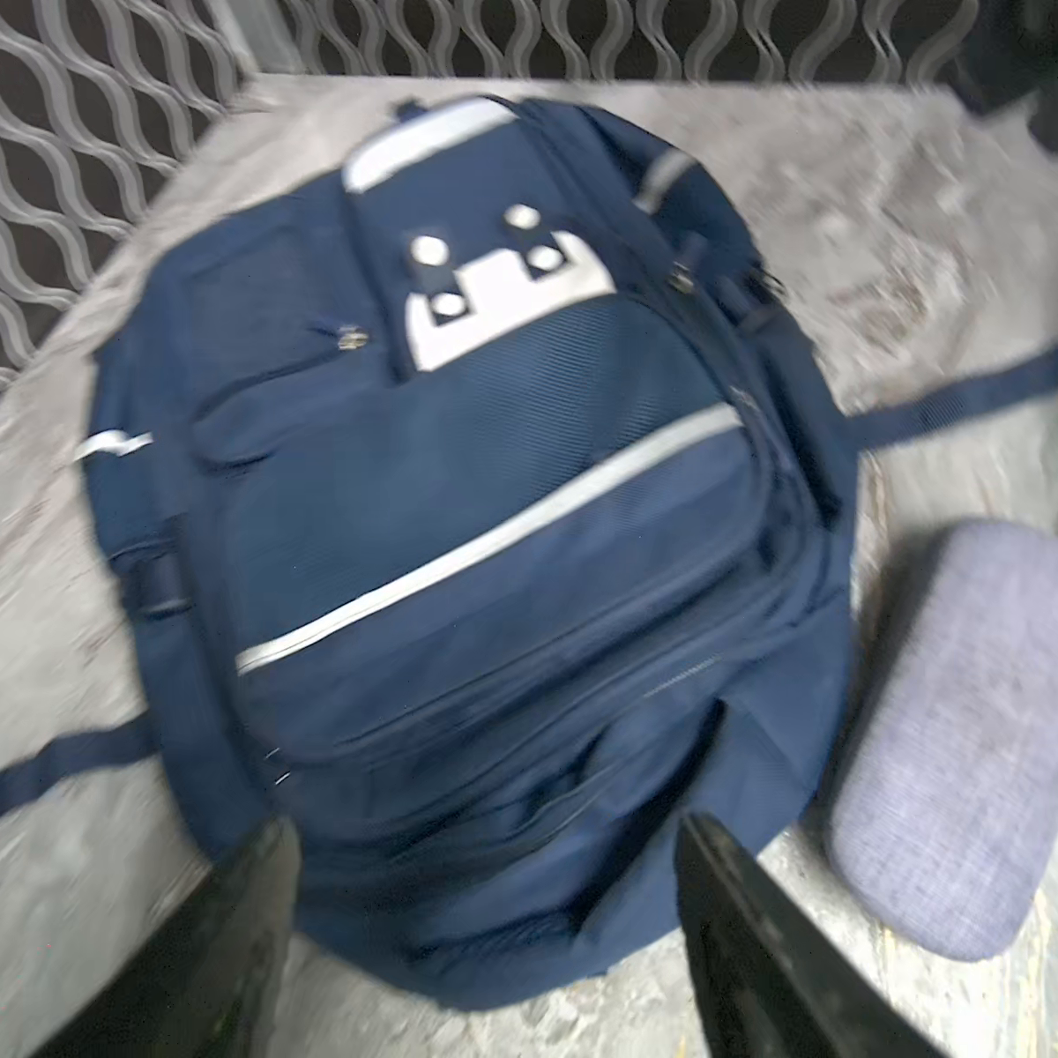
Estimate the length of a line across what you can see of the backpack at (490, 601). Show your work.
Physical size ≈ 39.5 cm
Edge pixels: (327, 949), (696, 165)
Size in pixels = √((696 − 327)² + (949 − 165)²) = 866 px
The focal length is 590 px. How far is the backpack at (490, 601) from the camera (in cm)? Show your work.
Depth = focal length × physical size ÷ size in pixels = 590 × 39.5 ÷ 866 = 26.9 cm
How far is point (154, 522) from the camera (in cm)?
29.5
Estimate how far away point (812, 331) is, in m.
0.337
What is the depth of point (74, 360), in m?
0.460
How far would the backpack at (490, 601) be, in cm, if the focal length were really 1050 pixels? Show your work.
Depth = focal length × physical size ÷ size in pixels = 1050 × 39.5 ÷ 866 = 47.9 cm
